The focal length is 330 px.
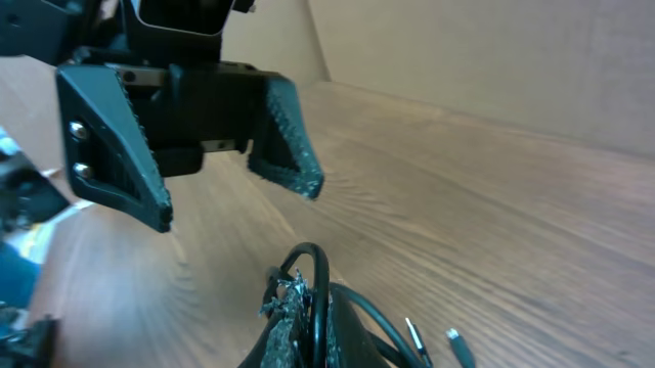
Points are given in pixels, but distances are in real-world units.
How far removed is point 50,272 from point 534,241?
0.805m

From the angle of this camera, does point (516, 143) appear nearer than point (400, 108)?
Yes

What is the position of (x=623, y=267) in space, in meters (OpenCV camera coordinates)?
(0.279, 0.080, 0.307)

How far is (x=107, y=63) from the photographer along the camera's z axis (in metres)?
0.163

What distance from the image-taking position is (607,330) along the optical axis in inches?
10.69

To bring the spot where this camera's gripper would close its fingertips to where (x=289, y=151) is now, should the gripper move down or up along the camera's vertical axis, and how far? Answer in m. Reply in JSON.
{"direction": "up", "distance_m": 0.052}

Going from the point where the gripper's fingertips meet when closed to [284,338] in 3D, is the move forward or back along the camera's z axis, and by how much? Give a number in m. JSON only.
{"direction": "back", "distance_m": 0.031}

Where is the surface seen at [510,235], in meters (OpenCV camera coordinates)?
(0.210, 0.060, 0.373)

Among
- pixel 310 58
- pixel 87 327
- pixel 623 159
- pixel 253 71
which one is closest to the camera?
pixel 253 71

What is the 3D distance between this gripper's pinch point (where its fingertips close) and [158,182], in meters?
0.077

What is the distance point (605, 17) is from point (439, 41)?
0.246 m

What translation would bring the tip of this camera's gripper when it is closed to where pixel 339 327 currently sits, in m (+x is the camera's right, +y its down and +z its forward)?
(0.003, -0.005, -0.027)

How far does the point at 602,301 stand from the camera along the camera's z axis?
0.951 ft

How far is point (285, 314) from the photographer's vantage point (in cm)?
7.5

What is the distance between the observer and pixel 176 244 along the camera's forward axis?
0.568 m

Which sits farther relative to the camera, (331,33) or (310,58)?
(310,58)

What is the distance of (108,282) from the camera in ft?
1.775

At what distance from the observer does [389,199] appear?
0.487 meters

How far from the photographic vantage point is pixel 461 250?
377 millimetres

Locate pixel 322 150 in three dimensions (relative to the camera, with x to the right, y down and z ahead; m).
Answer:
(-0.003, -0.063, 0.669)

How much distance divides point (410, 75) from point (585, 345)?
0.549 meters

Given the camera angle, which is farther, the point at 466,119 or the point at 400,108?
the point at 400,108

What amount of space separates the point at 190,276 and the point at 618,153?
1.977ft

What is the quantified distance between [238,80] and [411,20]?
1.702 feet

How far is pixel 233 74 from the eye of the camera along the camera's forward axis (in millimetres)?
194

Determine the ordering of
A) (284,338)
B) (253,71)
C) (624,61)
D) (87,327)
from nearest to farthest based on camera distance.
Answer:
(284,338) < (253,71) < (624,61) < (87,327)

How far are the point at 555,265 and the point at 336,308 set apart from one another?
34.5 cm
